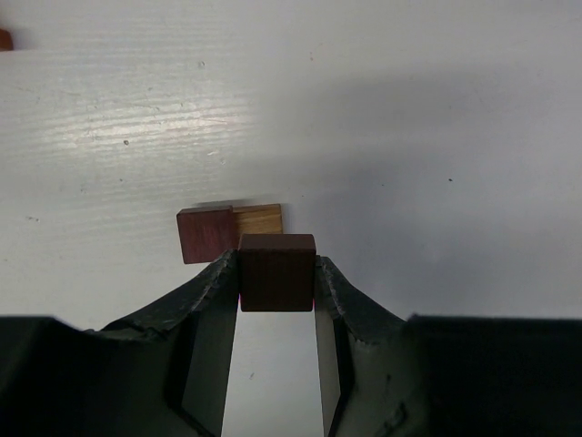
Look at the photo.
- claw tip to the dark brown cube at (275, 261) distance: 12 millimeters
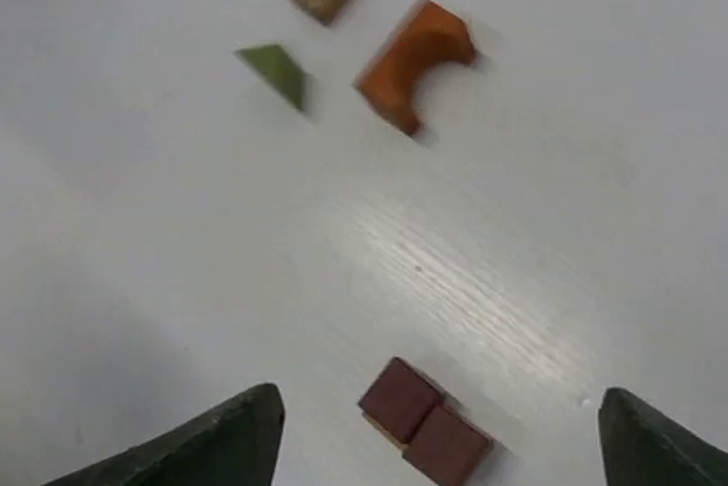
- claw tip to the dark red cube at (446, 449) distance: 152 millimeters
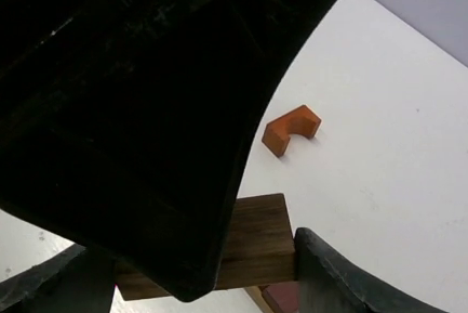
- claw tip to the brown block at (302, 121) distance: 359 millimeters
